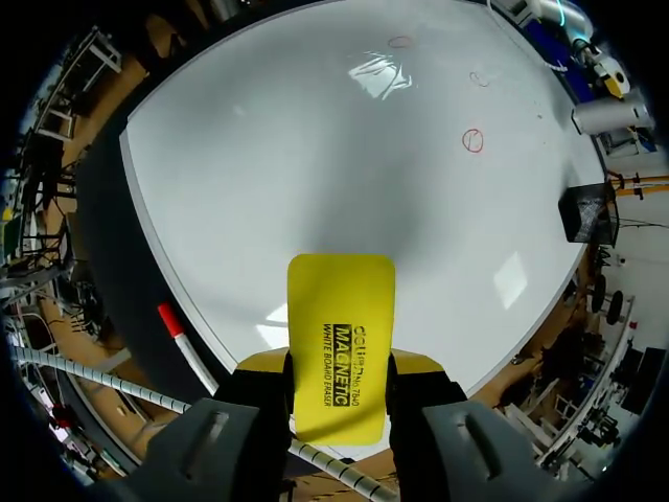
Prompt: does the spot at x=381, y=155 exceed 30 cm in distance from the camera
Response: No.

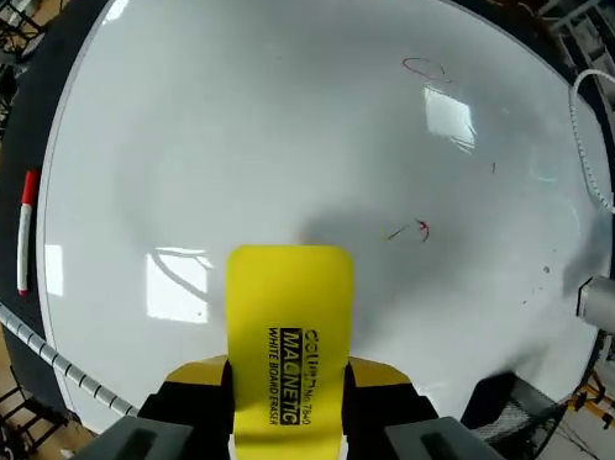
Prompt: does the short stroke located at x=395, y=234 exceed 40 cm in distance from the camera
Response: No.

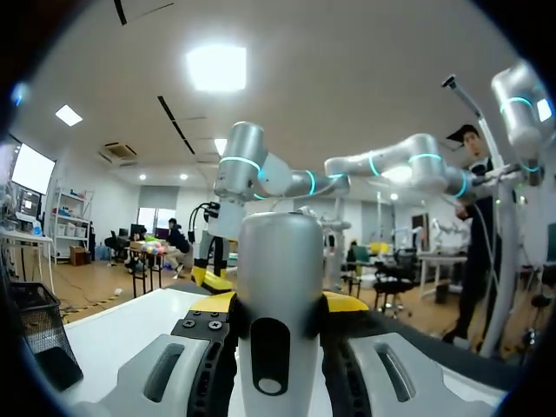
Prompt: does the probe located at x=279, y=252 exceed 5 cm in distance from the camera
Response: Yes.

